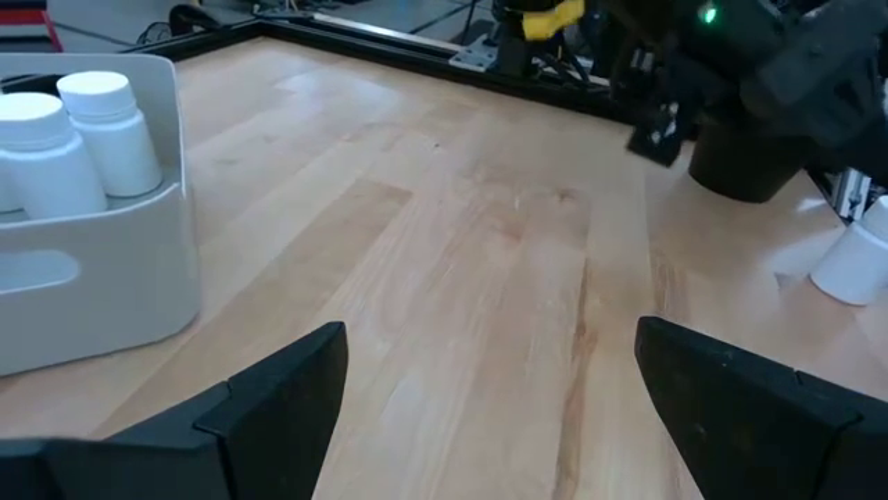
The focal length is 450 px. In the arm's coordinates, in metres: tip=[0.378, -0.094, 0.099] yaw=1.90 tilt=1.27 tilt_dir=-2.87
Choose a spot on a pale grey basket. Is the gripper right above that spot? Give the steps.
Pale grey basket: at (100, 279)
Spot straight below the gripper: below the image
Gap right in the image ≈ -0.145 m
Gap up in the image ≈ 0.067 m
Image right, in the arm's axes = (cos(yaw), sin(yaw)) = (cos(1.90), sin(1.90)) = (-0.323, 0.946)
Image up, in the arm's axes = (-sin(yaw), cos(yaw)) = (-0.946, -0.323)
Move = gap right * image right + gap up * image up = -0.145 * (-0.323, 0.946) + 0.067 * (-0.946, -0.323) = (-0.017, -0.159) m
New position = tip + move = (0.378, -0.094) + (-0.017, -0.159) = (0.361, -0.253) m
Length of the move = sqrt((-0.017)^2 + (-0.159)^2) = 0.160 m
Lined up (within 0.02 m)? 0.160 >= 0.02, so no
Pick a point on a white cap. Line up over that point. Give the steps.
White cap: at (97, 95)
Spot straight below the gripper: below the image
Gap right in the image ≈ -0.213 m
Gap up in the image ≈ 0.191 m
Image right, in the arm's axes = (cos(yaw), sin(yaw)) = (cos(1.90), sin(1.90)) = (-0.323, 0.946)
Image up, in the arm's axes = (-sin(yaw), cos(yaw)) = (-0.946, -0.323)
Move = gap right * image right + gap up * image up = -0.213 * (-0.323, 0.946) + 0.191 * (-0.946, -0.323) = (-0.112, -0.263) m
New position = tip + move = (0.378, -0.094) + (-0.112, -0.263) = (0.266, -0.357) m
Length of the move = sqrt((-0.112)^2 + (-0.263)^2) = 0.286 m
Lined up to begin with (within 0.02 m)? 0.286 >= 0.02, so no
